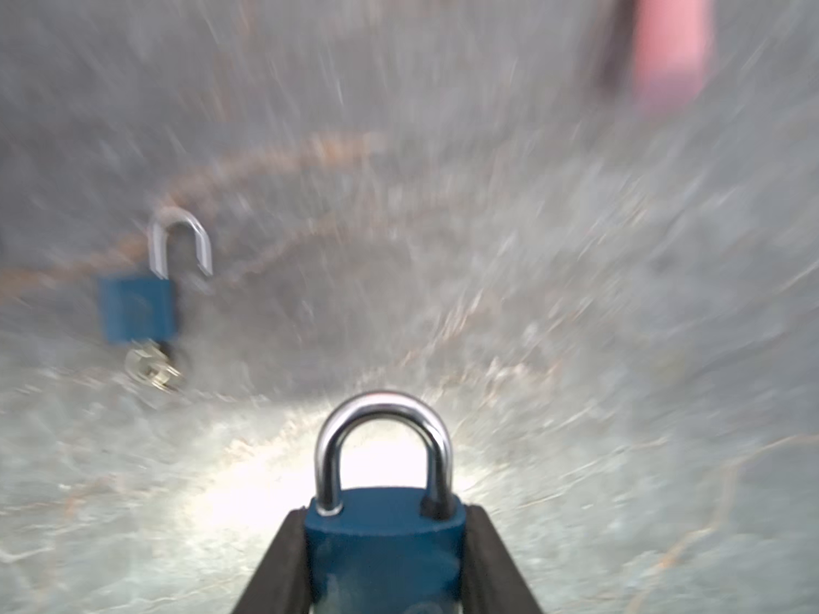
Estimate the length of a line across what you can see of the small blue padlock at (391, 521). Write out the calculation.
Real size ≈ 3.6 cm
Edge pixels: (306, 516), (464, 527)
Size in the image = √((464 - 306)² + (527 - 516)²) = 158 px
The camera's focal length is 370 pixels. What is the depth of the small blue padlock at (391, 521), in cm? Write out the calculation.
Depth = focal length · real size / size in the image = 370 · 3.6 / 158 = 8.4 cm
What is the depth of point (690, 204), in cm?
19.9
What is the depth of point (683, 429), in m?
0.206
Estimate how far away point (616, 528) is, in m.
0.201
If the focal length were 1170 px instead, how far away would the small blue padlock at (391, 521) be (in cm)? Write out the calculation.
Depth = focal length · real size / size in the image = 1170 · 3.6 / 158 = 26.7 cm
